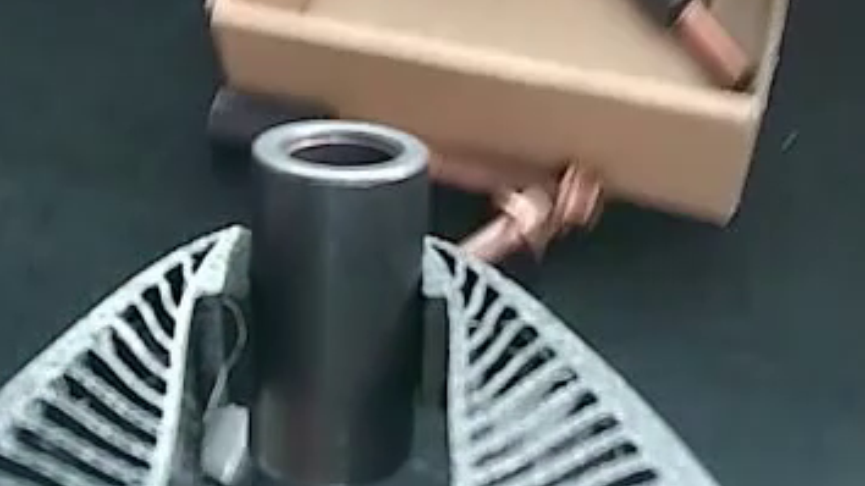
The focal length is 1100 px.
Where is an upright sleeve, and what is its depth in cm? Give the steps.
Pixel: (338, 340)
Opposite edges: (254, 304), (417, 303)
Span in the image = sqrt((417 - 254)^2 + (304 - 303)^2) = 163 px
True span: about 1.8 cm
Depth = focal length * true span / span in the image = 1100 * 1.8 / 163 = 12.1 cm
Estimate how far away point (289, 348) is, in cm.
12.0
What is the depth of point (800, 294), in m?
0.283
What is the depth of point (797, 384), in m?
0.263
